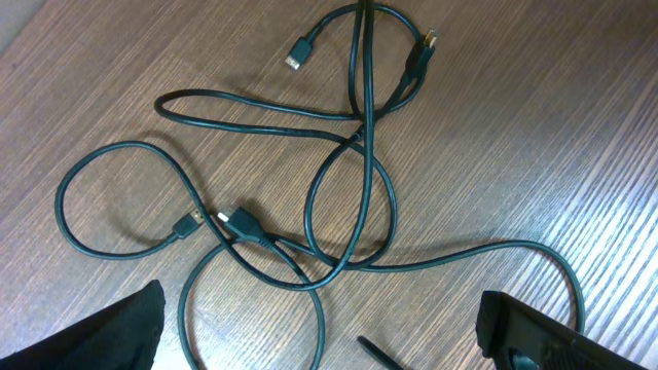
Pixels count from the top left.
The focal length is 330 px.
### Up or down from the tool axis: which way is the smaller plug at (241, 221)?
Down

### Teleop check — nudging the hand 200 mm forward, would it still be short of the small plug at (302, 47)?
Yes

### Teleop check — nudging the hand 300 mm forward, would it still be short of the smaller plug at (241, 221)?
No

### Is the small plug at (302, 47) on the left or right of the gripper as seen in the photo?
Left

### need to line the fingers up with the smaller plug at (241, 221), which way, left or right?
Left

